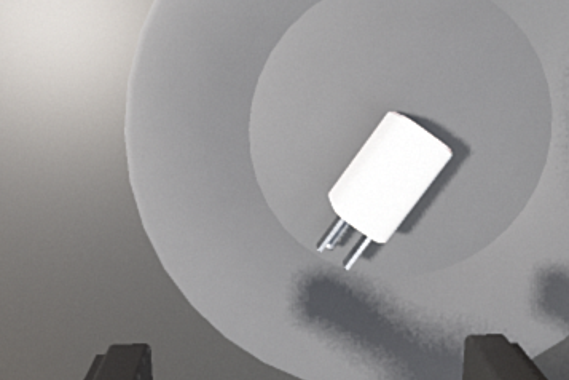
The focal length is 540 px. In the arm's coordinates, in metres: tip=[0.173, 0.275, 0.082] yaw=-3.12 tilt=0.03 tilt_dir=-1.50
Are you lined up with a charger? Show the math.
Charger: pixel (383, 182)
Where the gripper would land: (289, 229)
Gap right in the image ~ 0.033 m
Gap up in the image ~ 0.027 m
Image right, in the arm's axes = (cos(yaw), sin(yaw)) = (cos(-3.12), sin(-3.12)) = (-1.000, -0.022)
Image up, in the arm's axes = (-sin(yaw), cos(yaw)) = (0.022, -1.000)
Move = gap right * image right + gap up * image up = 0.033 * (-1.000, -0.022) + 0.027 * (0.022, -1.000) = (-0.032, -0.028) m
Goal = tip + move = (0.173, 0.275) + (-0.032, -0.028) = (0.141, 0.247) m
Length of the move = sqrt((-0.032)**2 + (-0.028)**2) = 0.043 m
Lined up (within 0.02 m)? 0.043 >= 0.02, so no
